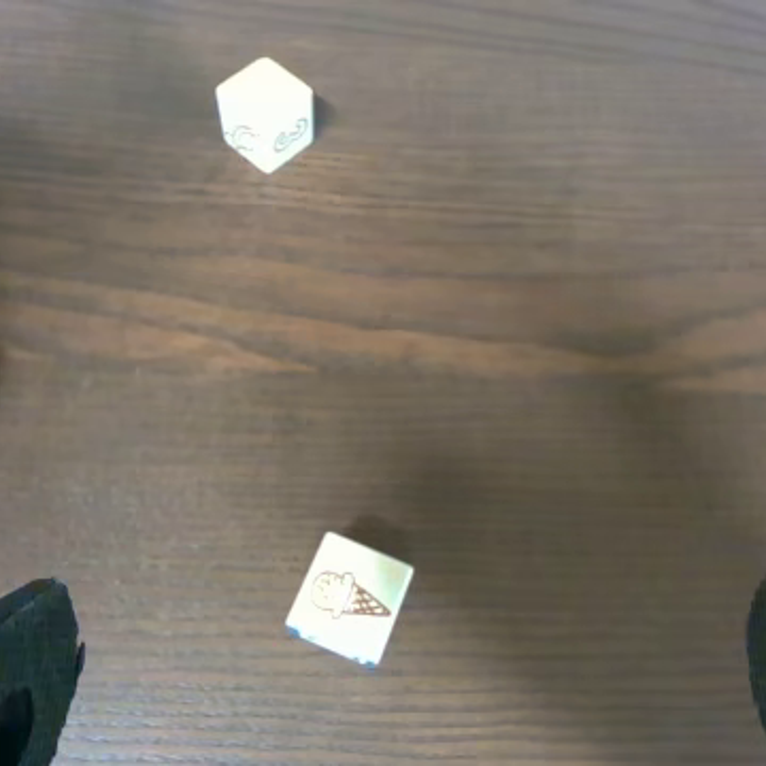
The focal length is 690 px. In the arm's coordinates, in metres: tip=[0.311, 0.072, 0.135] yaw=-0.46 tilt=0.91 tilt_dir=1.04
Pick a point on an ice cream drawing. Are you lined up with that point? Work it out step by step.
Ice cream drawing: at (339, 596)
Going straight down, the gripper lands at: (366, 694)
Gap right in the picture ~ -0.010 m
Gap up in the picture ~ 0.024 m
Picture right, in the arm's axes = (cos(yaw), sin(yaw)) = (cos(-0.46), sin(-0.46)) = (0.896, -0.444)
Picture up, in the arm's axes = (-sin(yaw), cos(yaw)) = (0.444, 0.896)
Move = gap right * picture right + gap up * picture up = -0.010 * (0.896, -0.444) + 0.024 * (0.444, 0.896) = (0.002, 0.026) m
Goal = tip + move = (0.311, 0.072) + (0.002, 0.026) = (0.313, 0.098) m
Distance to move = sqrt(0.002**2 + 0.026**2) = 0.026 m
Lined up (within 0.02 m)? 0.026 >= 0.02, so no
